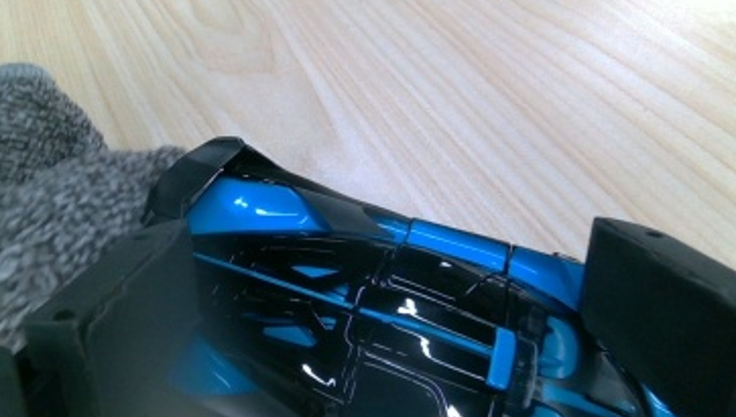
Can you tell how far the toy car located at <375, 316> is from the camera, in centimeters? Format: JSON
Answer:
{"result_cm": 9}
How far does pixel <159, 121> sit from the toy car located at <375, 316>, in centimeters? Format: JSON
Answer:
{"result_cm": 12}
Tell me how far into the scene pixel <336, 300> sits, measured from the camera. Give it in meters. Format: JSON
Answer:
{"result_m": 0.09}
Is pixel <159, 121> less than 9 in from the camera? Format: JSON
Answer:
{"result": true}
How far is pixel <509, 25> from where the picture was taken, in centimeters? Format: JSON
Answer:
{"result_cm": 19}
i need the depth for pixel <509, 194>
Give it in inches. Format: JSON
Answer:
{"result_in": 6}
